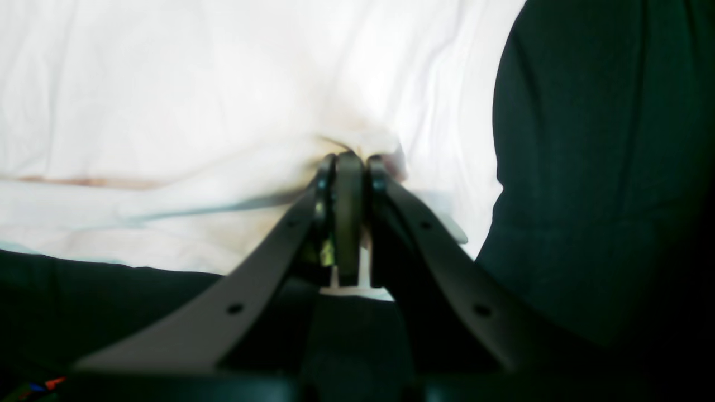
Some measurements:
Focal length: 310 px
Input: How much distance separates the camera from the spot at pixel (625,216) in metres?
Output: 0.215 m
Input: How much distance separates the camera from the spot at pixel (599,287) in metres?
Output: 0.232 m
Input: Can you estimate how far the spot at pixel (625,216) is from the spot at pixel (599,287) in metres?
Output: 0.058 m
